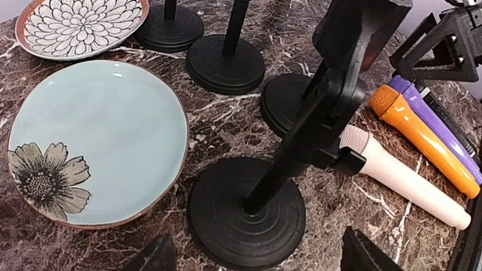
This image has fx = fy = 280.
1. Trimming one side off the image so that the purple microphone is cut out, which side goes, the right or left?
Right.
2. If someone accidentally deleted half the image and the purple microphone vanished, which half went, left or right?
Right.
